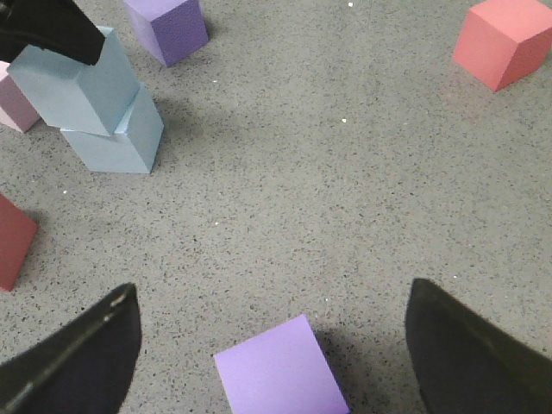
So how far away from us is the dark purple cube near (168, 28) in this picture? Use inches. 17.7
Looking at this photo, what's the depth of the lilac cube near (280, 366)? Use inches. 9.9
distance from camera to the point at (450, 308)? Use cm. 9.6
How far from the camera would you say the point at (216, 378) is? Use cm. 30.8
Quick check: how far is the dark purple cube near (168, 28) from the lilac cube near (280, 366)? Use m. 0.359
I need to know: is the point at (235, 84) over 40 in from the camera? no
